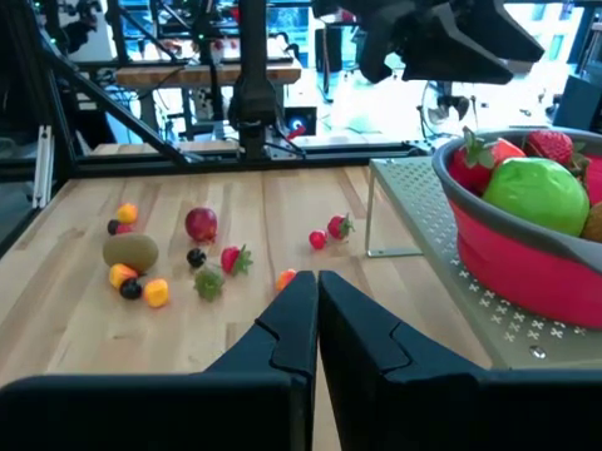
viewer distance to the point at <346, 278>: 52.3 centimetres
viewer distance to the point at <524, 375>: 3.7 centimetres
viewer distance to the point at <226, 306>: 47.6 centimetres
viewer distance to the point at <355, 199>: 70.5 centimetres
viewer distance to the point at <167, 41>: 214.9 centimetres
